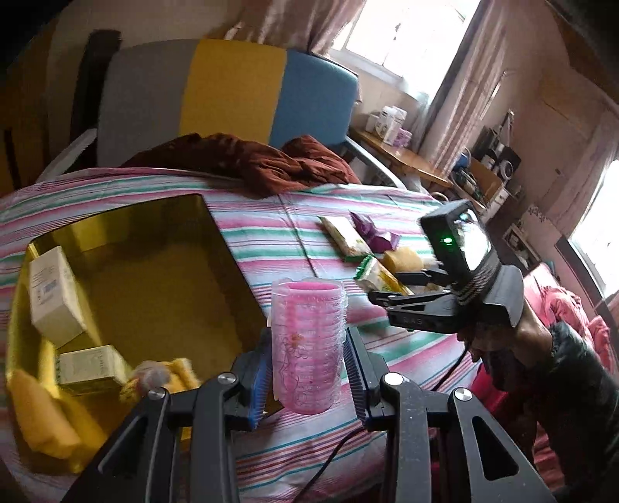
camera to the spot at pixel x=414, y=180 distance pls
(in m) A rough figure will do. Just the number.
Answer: 1.15
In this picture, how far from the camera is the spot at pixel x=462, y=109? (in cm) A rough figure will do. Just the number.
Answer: 109
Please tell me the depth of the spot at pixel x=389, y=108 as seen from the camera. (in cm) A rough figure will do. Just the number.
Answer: 110
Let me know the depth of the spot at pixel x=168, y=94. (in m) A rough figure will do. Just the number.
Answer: 0.59
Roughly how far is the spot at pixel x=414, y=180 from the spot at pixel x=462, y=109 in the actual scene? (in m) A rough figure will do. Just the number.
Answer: 0.79
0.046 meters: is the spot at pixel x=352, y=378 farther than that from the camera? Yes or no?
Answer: Yes.
